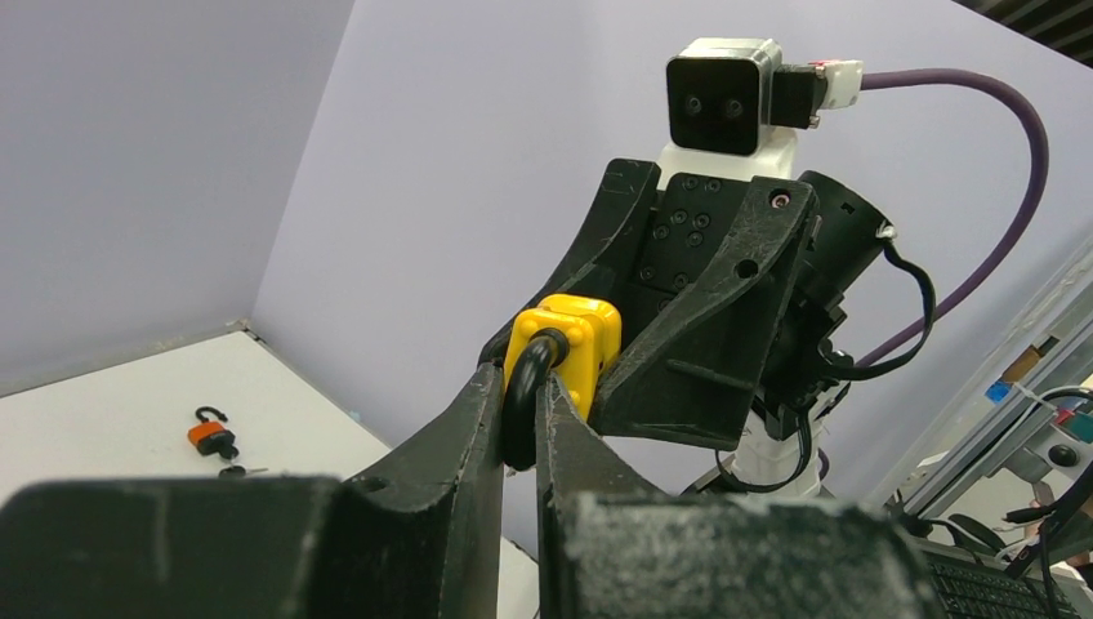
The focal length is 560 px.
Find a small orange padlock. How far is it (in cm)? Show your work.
Position in the image: (210, 437)
Edge pixels: (191, 428), (234, 435)
Span in pixels = √((234 − 191)² + (435 − 428)²) = 44 px
Actual span ≈ 5.7 cm
Distance from the camera = focal length × actual span ÷ span in pixels = 560 × 5.7 ÷ 44 = 72.5 cm
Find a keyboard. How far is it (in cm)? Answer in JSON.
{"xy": [977, 592], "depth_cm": 61.3}
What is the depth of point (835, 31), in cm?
63.6
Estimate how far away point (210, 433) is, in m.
0.755
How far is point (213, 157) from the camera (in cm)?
78.4
